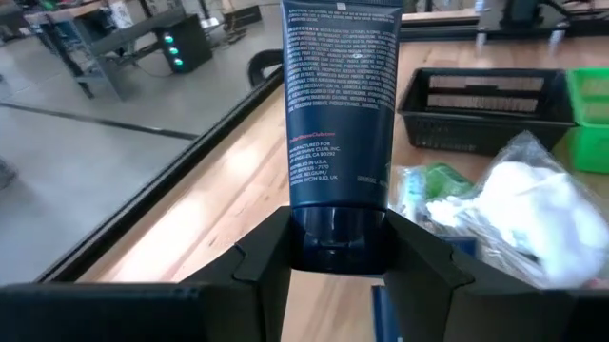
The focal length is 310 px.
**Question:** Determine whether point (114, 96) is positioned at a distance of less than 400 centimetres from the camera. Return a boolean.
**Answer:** true

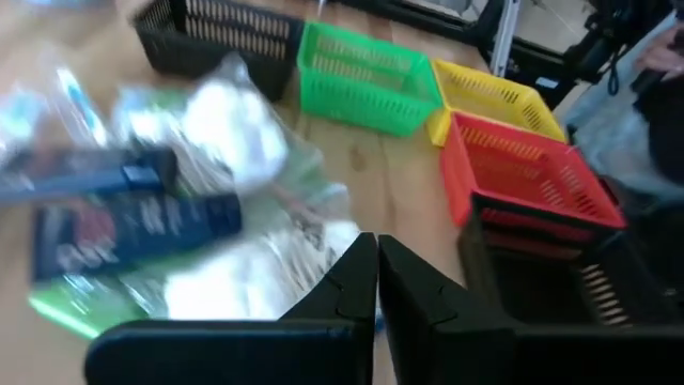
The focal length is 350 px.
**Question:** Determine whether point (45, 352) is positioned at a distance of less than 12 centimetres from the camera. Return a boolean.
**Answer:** false

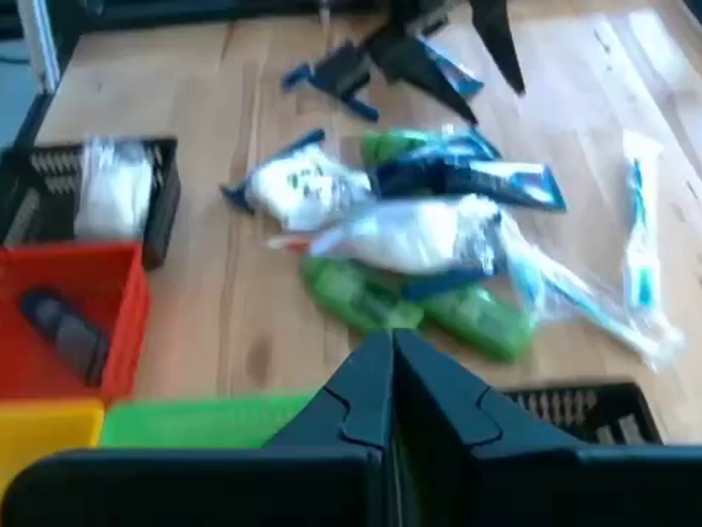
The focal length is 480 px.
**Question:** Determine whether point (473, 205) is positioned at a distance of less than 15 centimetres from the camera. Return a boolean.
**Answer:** false

